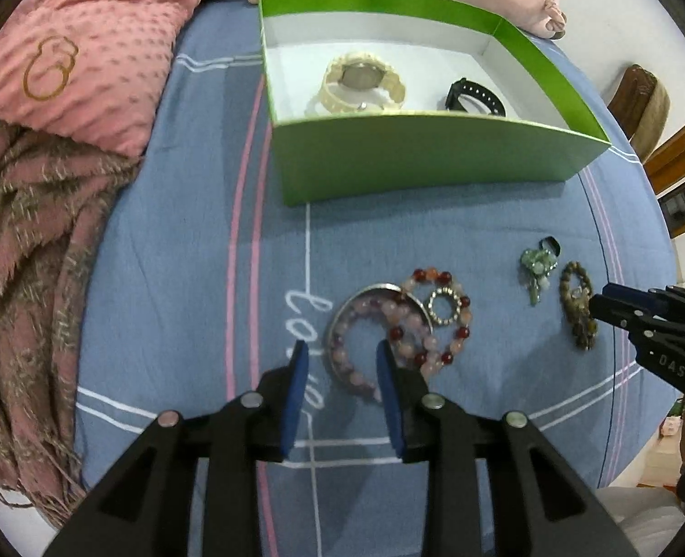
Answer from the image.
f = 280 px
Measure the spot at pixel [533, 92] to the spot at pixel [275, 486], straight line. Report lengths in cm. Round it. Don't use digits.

Forty-one centimetres

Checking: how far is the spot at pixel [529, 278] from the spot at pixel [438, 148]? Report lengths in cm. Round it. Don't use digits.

Twelve centimetres

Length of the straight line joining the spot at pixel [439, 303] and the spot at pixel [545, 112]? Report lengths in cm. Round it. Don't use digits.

Twenty-four centimetres

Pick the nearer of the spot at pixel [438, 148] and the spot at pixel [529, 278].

The spot at pixel [438, 148]

